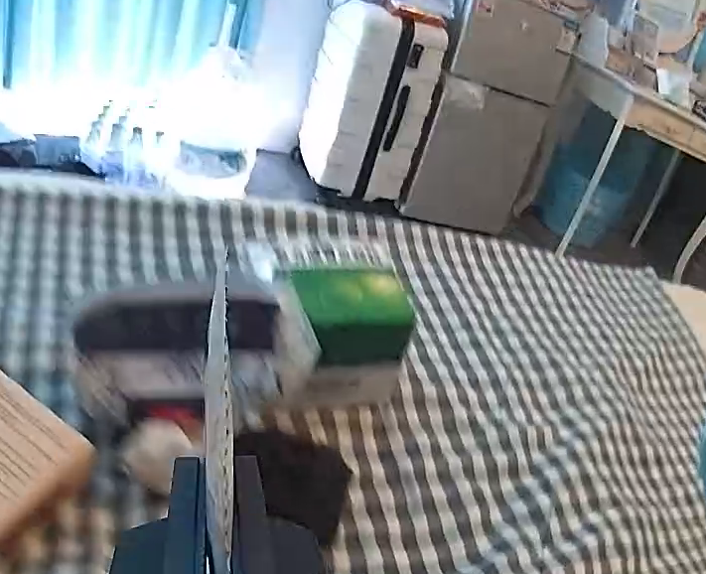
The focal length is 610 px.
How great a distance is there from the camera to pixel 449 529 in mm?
330

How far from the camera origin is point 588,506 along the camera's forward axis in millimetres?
369

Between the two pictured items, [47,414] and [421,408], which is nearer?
[47,414]

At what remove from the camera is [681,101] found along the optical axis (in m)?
1.808

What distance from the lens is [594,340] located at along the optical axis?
533 millimetres

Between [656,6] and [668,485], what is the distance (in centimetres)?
206.3

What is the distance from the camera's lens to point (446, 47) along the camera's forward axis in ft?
5.181

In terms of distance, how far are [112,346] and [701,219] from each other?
7.994 ft

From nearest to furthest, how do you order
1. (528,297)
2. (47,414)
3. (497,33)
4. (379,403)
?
(47,414) → (379,403) → (528,297) → (497,33)

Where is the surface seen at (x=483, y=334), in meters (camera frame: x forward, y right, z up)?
(0.479, 0.105, -0.036)

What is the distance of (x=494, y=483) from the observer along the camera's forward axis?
0.366 meters

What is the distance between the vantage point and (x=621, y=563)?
0.340 meters

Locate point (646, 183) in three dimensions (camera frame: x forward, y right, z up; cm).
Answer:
(225.0, 121.3, 41.7)

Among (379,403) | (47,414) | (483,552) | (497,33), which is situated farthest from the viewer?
(497,33)

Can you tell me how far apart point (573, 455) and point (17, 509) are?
0.352 m

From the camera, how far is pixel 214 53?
1.523m

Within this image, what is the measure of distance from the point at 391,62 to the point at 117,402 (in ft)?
4.842

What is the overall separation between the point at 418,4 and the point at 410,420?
144.5 cm

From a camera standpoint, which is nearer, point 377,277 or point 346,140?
point 377,277

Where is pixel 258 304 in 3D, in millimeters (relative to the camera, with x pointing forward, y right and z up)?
(278, -43, -8)

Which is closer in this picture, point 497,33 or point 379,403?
point 379,403

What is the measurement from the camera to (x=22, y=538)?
0.235m

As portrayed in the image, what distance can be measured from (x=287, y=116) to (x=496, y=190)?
28.71 inches
